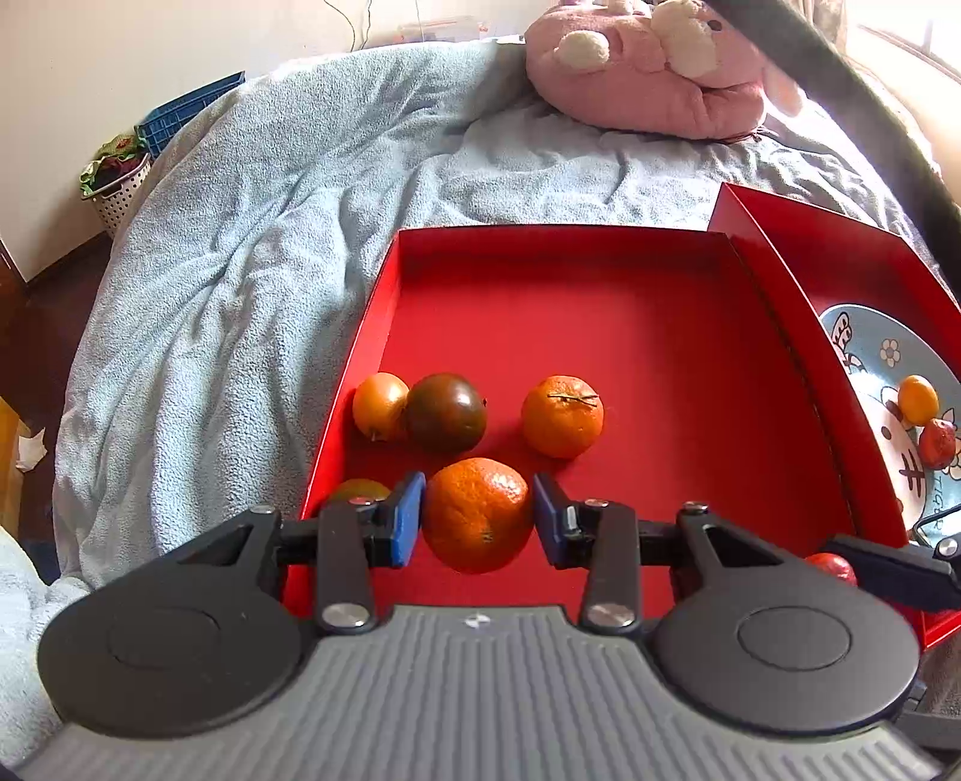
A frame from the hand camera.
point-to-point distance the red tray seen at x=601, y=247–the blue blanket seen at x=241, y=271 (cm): 31.4
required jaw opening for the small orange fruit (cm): 2.7
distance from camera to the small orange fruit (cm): 21.6
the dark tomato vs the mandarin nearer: mandarin
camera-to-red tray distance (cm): 31.1
